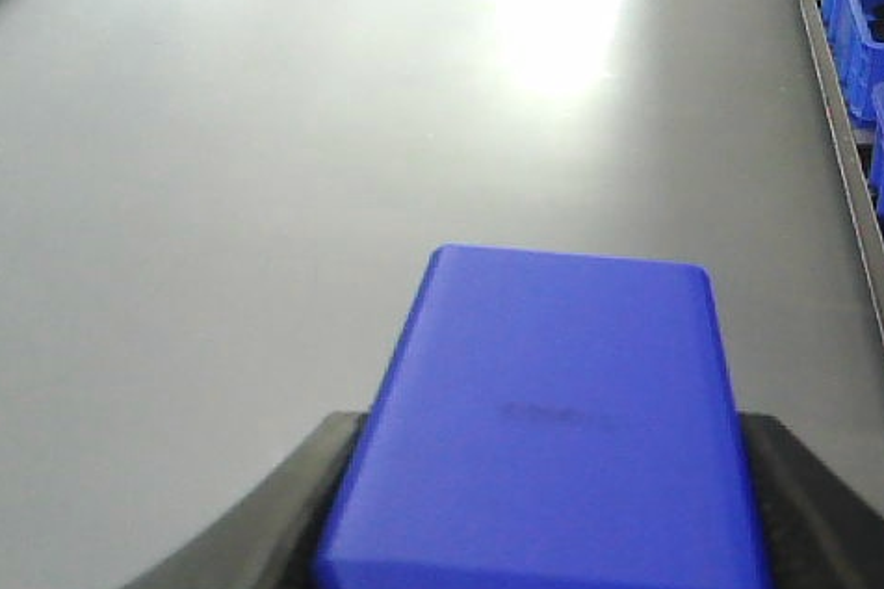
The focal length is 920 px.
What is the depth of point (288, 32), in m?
2.015
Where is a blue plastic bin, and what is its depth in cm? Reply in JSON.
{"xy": [545, 556], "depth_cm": 8.8}
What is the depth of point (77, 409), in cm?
128.2
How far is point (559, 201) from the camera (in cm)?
165.9
